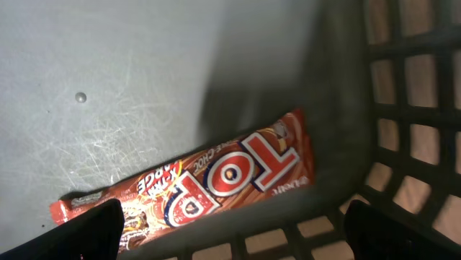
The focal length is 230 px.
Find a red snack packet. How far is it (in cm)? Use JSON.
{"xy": [258, 165], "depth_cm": 15.4}
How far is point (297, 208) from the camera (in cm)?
17.2
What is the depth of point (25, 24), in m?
0.137
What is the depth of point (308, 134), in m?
0.160
